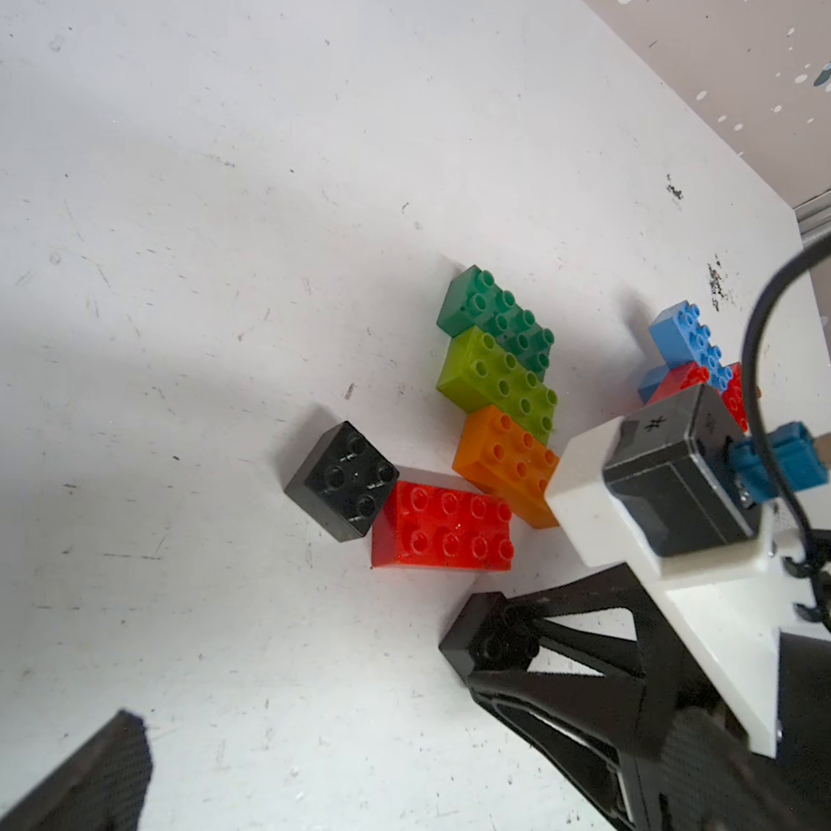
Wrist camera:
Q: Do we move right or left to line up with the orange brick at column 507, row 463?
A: right
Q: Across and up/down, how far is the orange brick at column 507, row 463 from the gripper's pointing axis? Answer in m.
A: right 0.049m, down 0.042m
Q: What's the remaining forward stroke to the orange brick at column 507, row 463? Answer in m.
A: about 0.163m
